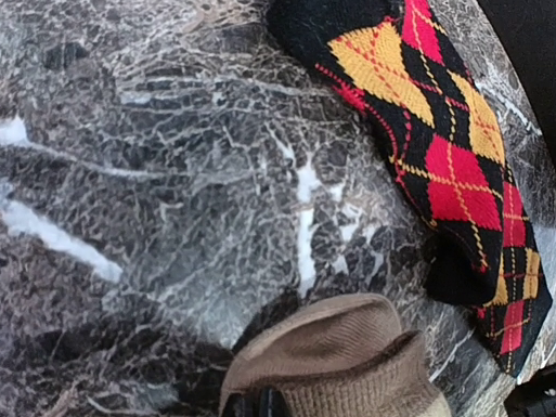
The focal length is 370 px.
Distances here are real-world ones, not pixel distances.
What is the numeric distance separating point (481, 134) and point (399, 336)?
0.094 metres

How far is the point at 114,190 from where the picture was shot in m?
0.079

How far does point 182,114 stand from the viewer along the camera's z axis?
8.6cm

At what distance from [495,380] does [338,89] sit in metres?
0.226

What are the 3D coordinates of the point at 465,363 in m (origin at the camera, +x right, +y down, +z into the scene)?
(0.103, 0.083, 0.174)

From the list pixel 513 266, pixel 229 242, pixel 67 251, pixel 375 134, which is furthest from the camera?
pixel 513 266

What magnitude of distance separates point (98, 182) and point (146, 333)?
38 mm

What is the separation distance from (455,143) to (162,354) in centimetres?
12.8

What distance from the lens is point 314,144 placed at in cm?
10.8

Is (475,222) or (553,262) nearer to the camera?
(475,222)

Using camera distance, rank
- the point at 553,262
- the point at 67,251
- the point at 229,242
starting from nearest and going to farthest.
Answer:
the point at 67,251, the point at 229,242, the point at 553,262

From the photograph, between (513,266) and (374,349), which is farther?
(513,266)

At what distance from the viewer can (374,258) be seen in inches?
4.90

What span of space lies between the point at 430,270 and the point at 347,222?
54 mm

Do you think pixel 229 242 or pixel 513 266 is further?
pixel 513 266

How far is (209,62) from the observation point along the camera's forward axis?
0.291ft

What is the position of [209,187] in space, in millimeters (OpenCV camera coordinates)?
(-17, -5, 91)

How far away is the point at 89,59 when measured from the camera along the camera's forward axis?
73 mm

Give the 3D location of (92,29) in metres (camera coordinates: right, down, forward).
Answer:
(-0.042, -0.042, 0.072)

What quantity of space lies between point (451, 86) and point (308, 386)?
12.2 centimetres

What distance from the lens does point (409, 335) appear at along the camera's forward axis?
11.7cm

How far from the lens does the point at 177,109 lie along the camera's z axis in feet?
0.280

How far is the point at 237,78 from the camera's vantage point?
9.3cm
